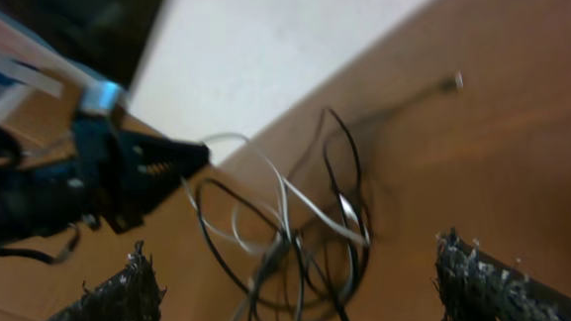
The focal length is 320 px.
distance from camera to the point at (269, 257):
47 centimeters
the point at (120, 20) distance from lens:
79 centimeters
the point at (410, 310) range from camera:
25 centimeters
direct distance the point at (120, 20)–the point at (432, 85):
77 centimeters
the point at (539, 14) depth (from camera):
31 centimeters
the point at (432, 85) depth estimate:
38 centimeters
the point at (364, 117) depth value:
47 centimeters
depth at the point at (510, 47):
32 centimeters
